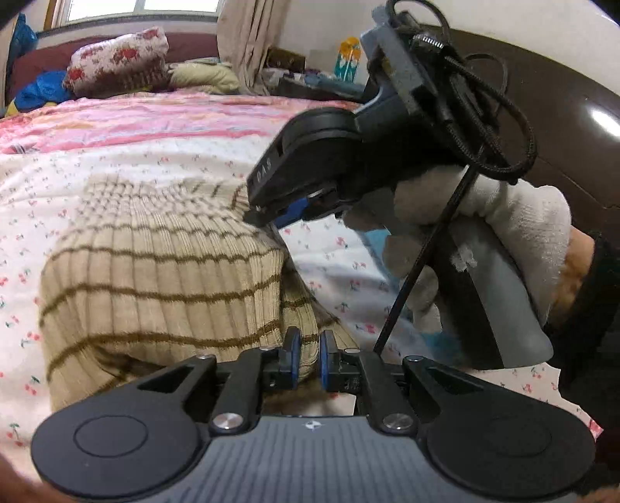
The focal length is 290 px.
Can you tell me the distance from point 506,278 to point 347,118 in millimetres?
99

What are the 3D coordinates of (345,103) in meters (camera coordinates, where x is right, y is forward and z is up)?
(0.157, 1.220, 0.794)

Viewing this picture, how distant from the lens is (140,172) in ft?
1.149

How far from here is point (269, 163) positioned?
5.67 inches

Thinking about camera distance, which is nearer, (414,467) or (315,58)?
(414,467)

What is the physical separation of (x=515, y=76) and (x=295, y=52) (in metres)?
1.532

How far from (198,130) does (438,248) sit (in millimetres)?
582

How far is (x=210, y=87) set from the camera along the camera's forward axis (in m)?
1.252

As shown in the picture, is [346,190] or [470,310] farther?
[346,190]

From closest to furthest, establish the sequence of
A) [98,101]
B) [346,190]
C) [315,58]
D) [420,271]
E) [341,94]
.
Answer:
[420,271]
[346,190]
[98,101]
[341,94]
[315,58]

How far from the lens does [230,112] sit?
68.3 centimetres

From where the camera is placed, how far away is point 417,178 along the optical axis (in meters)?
0.119

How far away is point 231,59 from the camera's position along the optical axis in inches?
60.21

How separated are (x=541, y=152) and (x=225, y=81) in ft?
5.003

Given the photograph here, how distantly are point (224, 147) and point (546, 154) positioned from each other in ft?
3.300

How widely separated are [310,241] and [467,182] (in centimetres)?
22.9

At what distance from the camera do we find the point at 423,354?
22.9 cm

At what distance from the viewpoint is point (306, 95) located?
1393 mm

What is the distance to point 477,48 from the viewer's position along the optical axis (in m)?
0.820

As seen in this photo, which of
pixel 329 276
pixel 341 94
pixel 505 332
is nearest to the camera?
pixel 505 332

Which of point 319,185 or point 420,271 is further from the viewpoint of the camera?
point 319,185

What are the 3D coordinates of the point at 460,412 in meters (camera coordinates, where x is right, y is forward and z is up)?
(0.036, 0.058, -0.035)

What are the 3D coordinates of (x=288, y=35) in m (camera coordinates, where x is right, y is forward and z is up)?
(-0.187, 1.679, 1.807)
